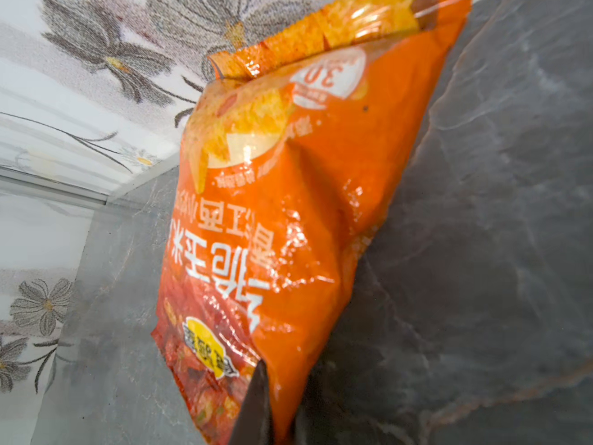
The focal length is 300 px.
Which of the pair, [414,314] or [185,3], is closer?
[414,314]

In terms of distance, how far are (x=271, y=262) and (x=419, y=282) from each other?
4.3 centimetres

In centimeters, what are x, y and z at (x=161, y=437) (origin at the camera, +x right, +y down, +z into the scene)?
(-8.0, 11.8, 18.3)

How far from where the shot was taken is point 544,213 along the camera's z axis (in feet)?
0.237

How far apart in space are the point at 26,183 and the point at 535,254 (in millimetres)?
735

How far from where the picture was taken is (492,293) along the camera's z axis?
76 mm

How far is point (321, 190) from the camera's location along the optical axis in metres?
0.073

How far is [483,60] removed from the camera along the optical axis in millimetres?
89

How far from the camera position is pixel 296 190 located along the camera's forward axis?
72 millimetres

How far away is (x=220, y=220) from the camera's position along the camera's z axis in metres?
0.096

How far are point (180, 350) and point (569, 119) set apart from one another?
14.6 centimetres

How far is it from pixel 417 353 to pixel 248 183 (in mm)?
63

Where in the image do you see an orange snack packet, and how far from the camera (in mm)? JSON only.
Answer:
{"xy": [288, 224], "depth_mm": 74}

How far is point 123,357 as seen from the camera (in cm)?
26.7

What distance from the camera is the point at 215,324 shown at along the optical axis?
0.102 metres

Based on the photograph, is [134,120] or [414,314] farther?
[134,120]

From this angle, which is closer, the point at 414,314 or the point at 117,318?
the point at 414,314

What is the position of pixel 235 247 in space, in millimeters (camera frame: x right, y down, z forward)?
(-18, 7, 90)
